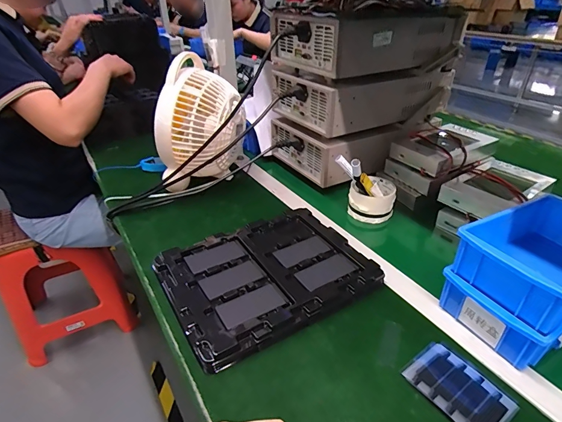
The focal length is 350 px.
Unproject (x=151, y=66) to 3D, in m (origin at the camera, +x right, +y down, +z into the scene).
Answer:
(-0.491, -0.547, 1.396)

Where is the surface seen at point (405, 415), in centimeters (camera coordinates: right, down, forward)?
(12.9, 21.3, 34.7)

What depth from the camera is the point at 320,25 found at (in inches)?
25.25

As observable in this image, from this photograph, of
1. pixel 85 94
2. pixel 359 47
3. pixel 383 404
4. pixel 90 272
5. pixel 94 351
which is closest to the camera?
pixel 383 404

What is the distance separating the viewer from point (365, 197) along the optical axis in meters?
0.637

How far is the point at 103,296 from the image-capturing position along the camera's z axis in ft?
3.920

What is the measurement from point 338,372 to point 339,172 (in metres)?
0.448

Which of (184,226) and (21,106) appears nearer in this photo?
(184,226)

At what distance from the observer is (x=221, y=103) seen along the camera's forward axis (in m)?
0.692

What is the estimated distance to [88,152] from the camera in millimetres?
895

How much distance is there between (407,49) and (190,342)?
0.650 metres

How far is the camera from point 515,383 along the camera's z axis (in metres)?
0.374

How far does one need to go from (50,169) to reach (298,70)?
2.187 ft

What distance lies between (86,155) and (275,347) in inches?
28.66

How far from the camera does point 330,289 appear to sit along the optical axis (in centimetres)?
47.0

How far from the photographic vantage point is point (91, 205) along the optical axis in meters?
1.025

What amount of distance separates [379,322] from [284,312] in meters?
0.129

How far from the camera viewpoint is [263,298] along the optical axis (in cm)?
46.0

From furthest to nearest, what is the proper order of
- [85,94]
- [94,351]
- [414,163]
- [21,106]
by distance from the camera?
[94,351]
[85,94]
[21,106]
[414,163]

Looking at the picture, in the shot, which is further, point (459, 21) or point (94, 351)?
point (94, 351)

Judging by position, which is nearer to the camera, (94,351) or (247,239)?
(247,239)

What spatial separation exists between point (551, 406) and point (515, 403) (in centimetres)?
3.9

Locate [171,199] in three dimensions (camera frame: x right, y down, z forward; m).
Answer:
(-0.219, -0.022, 0.720)
